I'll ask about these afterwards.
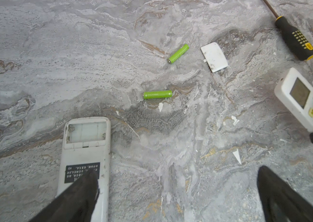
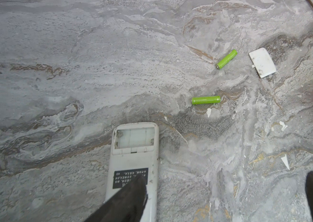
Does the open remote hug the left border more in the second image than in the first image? No
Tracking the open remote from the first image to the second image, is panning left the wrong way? Yes
